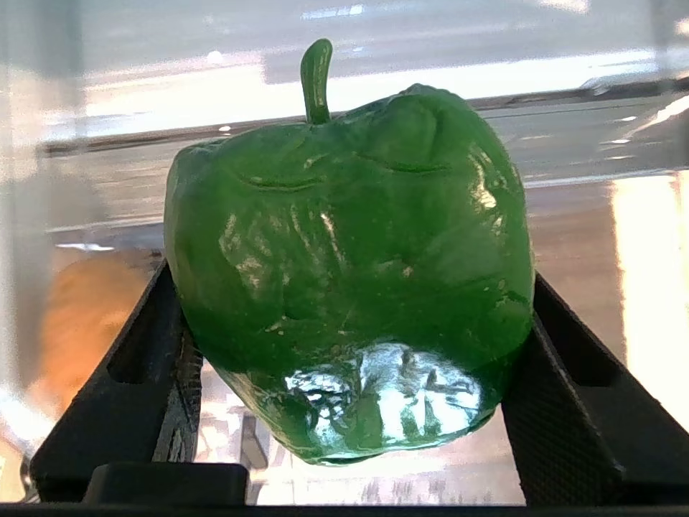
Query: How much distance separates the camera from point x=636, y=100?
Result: The depth is 35.3 cm.
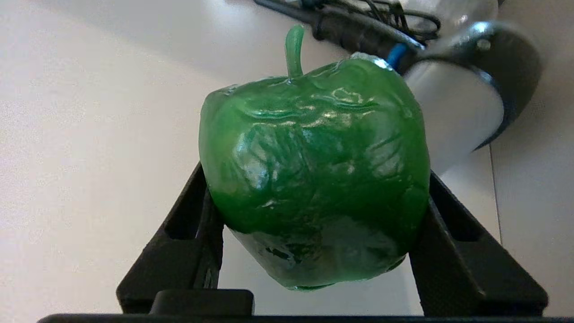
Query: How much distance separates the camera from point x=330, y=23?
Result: The depth is 29.1 cm.
